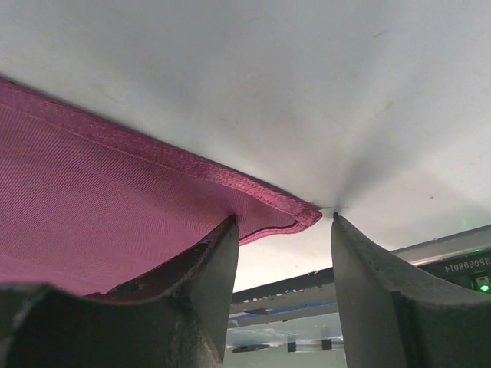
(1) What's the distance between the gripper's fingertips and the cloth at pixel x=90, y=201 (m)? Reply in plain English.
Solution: The gap from the gripper tips to the cloth at pixel x=90, y=201 is around 0.079 metres.
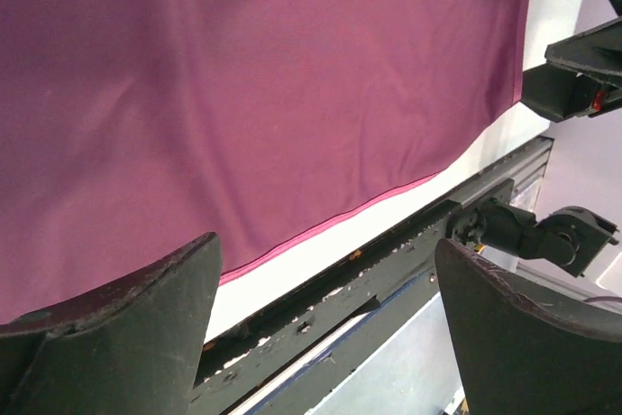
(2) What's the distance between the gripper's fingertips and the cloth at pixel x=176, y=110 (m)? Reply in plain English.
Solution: The gap from the gripper tips to the cloth at pixel x=176, y=110 is around 0.097 metres.
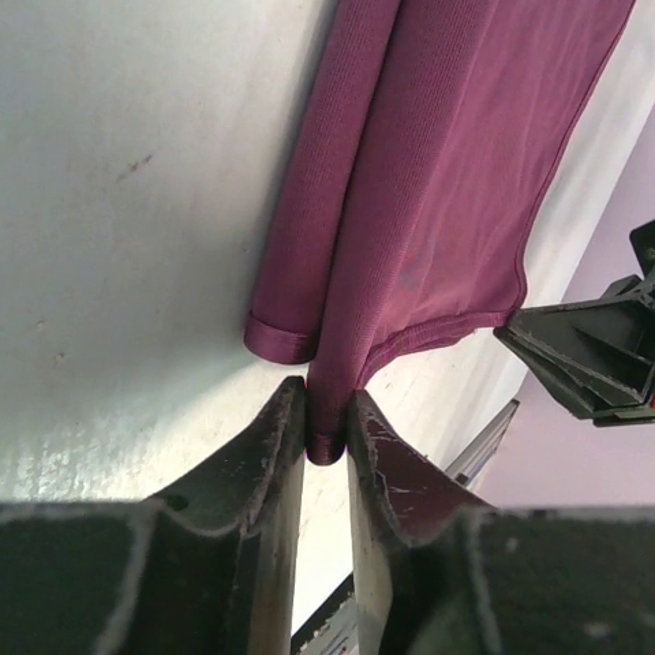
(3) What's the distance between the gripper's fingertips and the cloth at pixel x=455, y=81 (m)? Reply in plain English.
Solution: The gap from the gripper tips to the cloth at pixel x=455, y=81 is around 0.081 metres.
